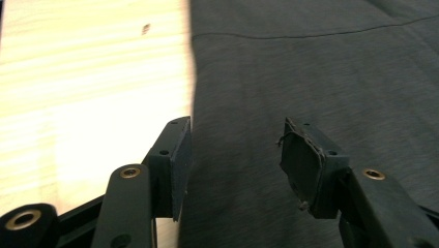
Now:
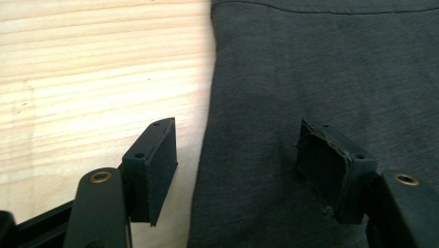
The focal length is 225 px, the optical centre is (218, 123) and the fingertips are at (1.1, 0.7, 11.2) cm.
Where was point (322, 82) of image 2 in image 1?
[281, 93]
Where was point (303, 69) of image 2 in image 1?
[266, 84]
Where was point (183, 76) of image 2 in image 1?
[172, 96]
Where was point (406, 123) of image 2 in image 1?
[348, 121]
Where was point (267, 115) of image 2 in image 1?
[237, 122]
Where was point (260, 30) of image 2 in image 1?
[229, 56]
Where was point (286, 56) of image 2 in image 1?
[252, 74]
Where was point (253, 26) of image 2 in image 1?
[223, 53]
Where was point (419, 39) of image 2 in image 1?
[359, 54]
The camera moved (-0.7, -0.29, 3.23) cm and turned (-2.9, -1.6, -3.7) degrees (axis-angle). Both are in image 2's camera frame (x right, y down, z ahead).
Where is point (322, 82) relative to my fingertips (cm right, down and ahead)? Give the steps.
Match in image 1: (281, 93)
Lens distortion: small
With the camera's turn undone = (281, 93) rotated by (2.9, 1.6, 3.7) degrees = (291, 85)
Shift in x = 291 - 322 = -31 px
Pixels from centre = 291 - 218 = 73 px
Depth = (focal length * move right - pixels from centre * move ahead) / shift = (225 * (-0.7) - 73 * 3.23) / (-31) = (-157.5 - 235.79) / (-31) = -393.29 / (-31) = 12.7 cm
Right of the camera = (x - centre x) * depth / focal length = (322 - 218) * 12.7 / 225 = 5.9 cm
Down from the camera = (y - centre y) * depth / focal length = (82 - 123) * 12.7 / 225 = -2.3 cm
Offset = (right, down, depth) - fingertips = (5.9, -2.3, 12.7) - (1.1, 0.7, 11.2) = (4.8, -3.0, 1.5) cm
Between the fingers? no
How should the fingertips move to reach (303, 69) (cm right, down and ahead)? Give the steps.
Match in image 1: (266, 84)
Lens distortion: small
With the camera's turn undone = (266, 84) rotated by (2.9, 1.6, 3.7) degrees = (276, 75)
Shift in x = 276 - 303 = -27 px
Pixels from centre = 276 - 218 = 58 px
Depth = (focal length * move right - pixels from centre * move ahead) / shift = (225 * (-0.7) - 58 * 3.23) / (-27) = (-157.5 - 187.34) / (-27) = -344.84 / (-27) = 12.8 cm
Right of the camera = (x - centre x) * depth / focal length = (303 - 218) * 12.8 / 225 = 4.8 cm
Down from the camera = (y - centre y) * depth / focal length = (69 - 123) * 12.8 / 225 = -3.1 cm
Offset = (right, down, depth) - fingertips = (4.8, -3.1, 12.8) - (1.1, 0.7, 11.2) = (3.7, -3.8, 1.6) cm
Between the fingers? no
